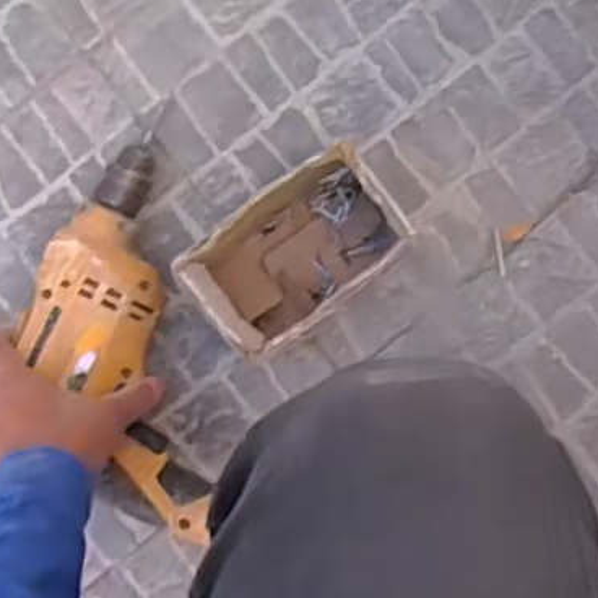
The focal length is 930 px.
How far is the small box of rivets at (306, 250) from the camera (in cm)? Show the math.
Edge pixels: (210, 321), (381, 183)
Actual span: about 14.5 cm
Span in pixels = sqrt((381 - 210)^2 + (321 - 183)^2) = 220 px
Distance = focal length * actual span / span in pixels = 930 * 14.5 / 220 = 61.3 cm
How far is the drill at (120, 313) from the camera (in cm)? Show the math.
Edge pixels: (131, 143), (199, 548)
Actual span: about 27.5 cm
Span in pixels = sqrt((199 - 131)^2 + (548 - 143)^2) = 411 px
Distance = focal length * actual span / span in pixels = 930 * 27.5 / 411 = 62.2 cm
